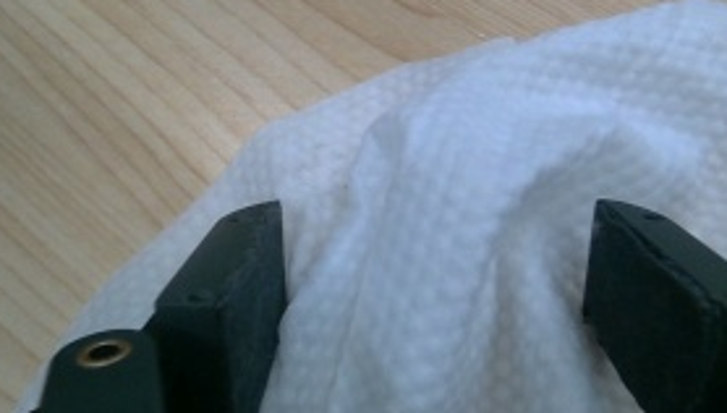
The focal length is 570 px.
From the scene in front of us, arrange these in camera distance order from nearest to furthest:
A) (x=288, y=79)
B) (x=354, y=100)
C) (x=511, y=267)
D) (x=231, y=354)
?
(x=231, y=354) < (x=511, y=267) < (x=354, y=100) < (x=288, y=79)

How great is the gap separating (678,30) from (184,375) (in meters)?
0.106

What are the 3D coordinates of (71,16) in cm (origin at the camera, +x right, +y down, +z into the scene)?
(-7.6, -5.0, 15.1)

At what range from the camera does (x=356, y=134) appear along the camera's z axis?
10.8cm

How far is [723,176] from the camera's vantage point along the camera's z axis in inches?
3.91

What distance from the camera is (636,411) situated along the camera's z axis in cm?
8.4

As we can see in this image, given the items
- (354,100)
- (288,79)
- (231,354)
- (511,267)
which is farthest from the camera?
(288,79)

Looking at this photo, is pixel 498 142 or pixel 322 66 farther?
pixel 322 66

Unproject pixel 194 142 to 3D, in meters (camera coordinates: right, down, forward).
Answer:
(-0.038, -0.014, 0.130)

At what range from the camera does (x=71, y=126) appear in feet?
0.440

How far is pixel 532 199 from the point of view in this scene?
0.093 metres

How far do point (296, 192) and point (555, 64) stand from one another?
5.5 cm

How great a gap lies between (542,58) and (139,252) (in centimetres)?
8.9

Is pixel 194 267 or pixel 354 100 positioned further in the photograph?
pixel 354 100

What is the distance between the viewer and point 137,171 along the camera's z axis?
5.01 inches

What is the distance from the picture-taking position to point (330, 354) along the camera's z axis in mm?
87

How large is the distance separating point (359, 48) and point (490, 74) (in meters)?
0.042

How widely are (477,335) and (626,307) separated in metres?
0.022

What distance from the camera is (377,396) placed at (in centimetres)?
8.1

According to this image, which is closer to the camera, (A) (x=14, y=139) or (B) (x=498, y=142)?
(B) (x=498, y=142)

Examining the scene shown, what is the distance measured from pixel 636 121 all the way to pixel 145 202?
0.100 meters

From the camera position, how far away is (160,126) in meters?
0.133

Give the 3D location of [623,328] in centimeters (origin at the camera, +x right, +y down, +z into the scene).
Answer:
(3.7, 1.7, 7.9)
